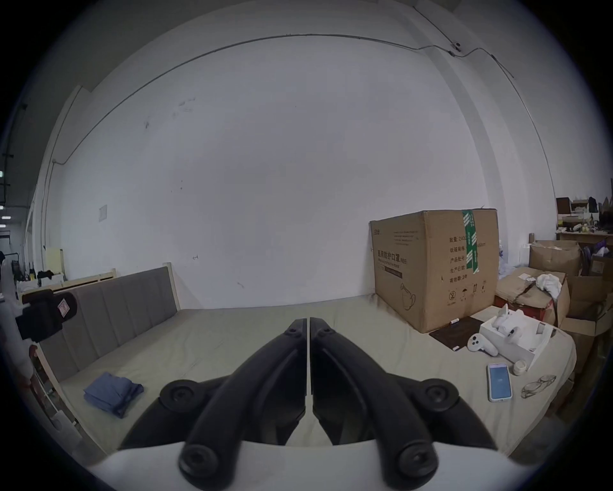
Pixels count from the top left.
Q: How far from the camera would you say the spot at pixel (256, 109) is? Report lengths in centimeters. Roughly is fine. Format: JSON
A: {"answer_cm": 113}
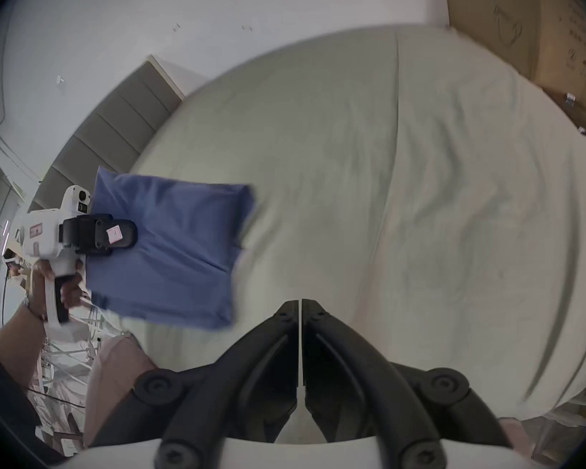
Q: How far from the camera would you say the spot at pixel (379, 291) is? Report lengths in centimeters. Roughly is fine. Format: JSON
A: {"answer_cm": 17}
